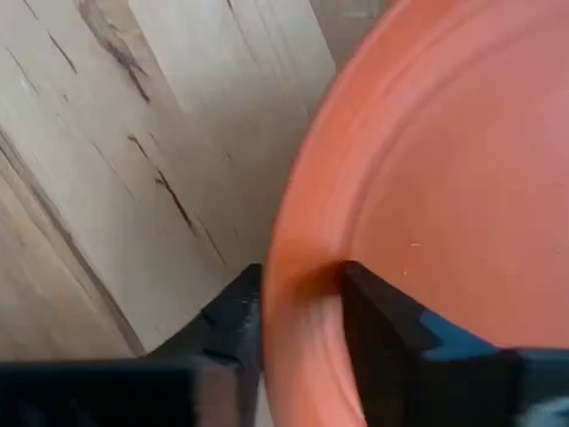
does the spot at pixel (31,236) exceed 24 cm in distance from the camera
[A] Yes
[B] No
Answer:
[B] No
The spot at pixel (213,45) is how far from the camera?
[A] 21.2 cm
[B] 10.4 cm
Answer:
[B] 10.4 cm
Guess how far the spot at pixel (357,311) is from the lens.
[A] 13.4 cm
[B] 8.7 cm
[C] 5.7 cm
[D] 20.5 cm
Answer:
[B] 8.7 cm
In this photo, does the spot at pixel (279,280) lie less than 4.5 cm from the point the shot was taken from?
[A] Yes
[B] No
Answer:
[B] No
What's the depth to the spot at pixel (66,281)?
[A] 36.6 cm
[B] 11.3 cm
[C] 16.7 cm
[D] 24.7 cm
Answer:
[B] 11.3 cm
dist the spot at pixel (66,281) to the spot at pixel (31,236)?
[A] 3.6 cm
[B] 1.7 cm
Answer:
[B] 1.7 cm
